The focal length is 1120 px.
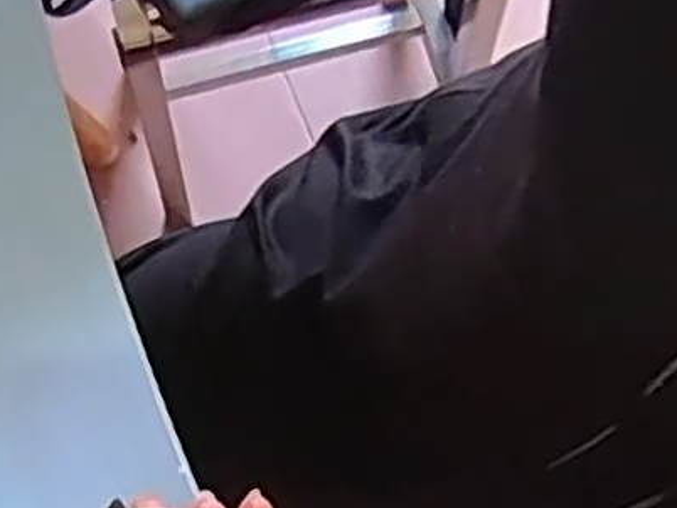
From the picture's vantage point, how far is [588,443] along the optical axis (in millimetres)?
348

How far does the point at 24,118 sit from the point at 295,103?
0.726 meters

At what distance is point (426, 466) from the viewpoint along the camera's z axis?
43.7 centimetres

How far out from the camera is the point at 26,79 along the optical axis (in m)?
0.384

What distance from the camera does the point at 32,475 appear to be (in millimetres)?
331

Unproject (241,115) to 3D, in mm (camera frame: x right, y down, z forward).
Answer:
(-93, -132, 1082)

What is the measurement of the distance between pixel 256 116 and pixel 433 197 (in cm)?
62.1

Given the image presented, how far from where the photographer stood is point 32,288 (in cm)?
35.9

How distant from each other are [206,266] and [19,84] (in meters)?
0.208

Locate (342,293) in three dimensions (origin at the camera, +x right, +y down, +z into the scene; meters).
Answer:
(0.002, 0.018, 0.516)

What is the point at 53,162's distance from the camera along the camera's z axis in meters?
0.375

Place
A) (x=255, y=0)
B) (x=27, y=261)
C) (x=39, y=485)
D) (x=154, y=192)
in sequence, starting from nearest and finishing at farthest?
(x=39, y=485) < (x=27, y=261) < (x=255, y=0) < (x=154, y=192)

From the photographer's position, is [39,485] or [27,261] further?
[27,261]

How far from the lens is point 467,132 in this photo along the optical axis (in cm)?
49.7

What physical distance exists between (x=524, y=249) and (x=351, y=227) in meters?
0.186

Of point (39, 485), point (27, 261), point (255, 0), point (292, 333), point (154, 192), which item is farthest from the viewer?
point (154, 192)

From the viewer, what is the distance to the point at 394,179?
0.554 metres

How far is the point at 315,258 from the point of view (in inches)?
21.58

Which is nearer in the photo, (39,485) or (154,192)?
(39,485)

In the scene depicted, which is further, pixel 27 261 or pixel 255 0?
pixel 255 0

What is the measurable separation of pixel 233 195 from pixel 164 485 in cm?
76.9

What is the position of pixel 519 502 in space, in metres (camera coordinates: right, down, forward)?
(0.063, 0.087, 0.397)
